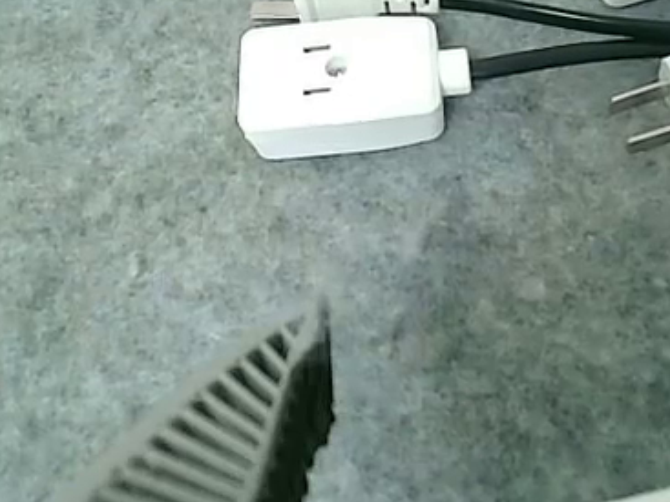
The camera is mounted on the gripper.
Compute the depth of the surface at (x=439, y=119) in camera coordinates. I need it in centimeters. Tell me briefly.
The distance between the lens and the surface at (x=439, y=119) is 19.5 cm.
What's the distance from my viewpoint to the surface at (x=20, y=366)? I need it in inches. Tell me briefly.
Looking through the camera, the surface at (x=20, y=366) is about 8.2 in away.
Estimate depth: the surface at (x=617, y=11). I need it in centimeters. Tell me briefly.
The surface at (x=617, y=11) sits 20.4 cm from the camera.
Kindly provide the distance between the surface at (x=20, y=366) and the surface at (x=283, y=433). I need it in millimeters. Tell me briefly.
Taking depth into account, the surface at (x=20, y=366) and the surface at (x=283, y=433) are 129 mm apart.
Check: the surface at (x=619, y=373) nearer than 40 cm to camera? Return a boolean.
True
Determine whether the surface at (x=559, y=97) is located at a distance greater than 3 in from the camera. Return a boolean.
True
